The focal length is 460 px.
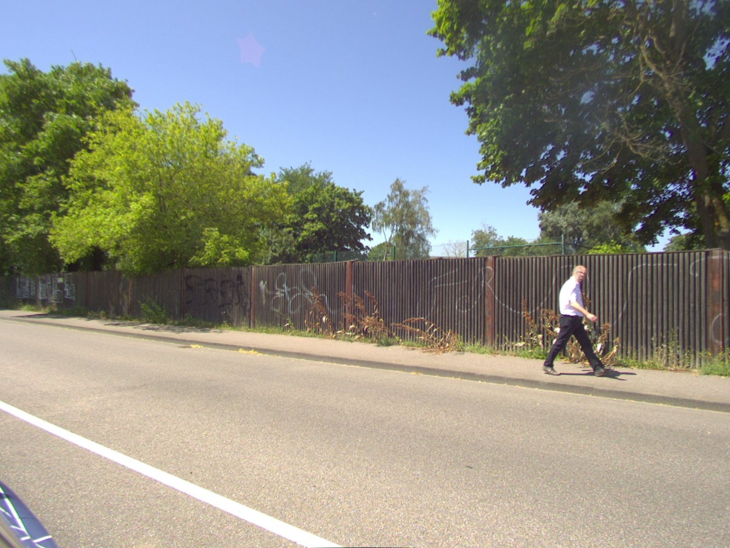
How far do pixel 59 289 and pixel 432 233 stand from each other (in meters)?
63.0

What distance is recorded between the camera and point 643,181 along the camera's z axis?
1479 centimetres

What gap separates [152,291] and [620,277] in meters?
16.6

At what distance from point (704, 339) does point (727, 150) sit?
907 cm

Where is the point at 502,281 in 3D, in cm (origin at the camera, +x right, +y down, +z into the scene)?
(299, 17, 989)

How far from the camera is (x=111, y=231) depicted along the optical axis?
1415 cm

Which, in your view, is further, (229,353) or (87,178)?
(87,178)

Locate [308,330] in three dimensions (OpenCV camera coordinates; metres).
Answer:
(-1.62, 1.58, 13.08)

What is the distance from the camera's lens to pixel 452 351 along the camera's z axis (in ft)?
32.9

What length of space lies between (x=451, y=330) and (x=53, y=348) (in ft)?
32.6

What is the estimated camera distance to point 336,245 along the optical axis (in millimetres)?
64704

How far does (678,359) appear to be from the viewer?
7.89m

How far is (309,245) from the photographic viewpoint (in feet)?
214

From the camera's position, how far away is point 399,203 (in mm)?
79039

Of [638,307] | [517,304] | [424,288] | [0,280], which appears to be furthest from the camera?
[0,280]

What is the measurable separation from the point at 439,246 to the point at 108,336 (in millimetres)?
11476

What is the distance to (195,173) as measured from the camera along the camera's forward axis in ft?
60.4

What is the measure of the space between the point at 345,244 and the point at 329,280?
51.6 m

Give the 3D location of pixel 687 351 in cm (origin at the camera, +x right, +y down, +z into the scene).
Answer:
(564, 132, 795)

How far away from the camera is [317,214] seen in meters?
65.1

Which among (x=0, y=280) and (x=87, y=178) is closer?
(x=87, y=178)

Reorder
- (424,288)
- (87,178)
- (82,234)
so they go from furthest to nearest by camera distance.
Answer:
1. (87,178)
2. (82,234)
3. (424,288)

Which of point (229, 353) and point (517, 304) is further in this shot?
point (229, 353)
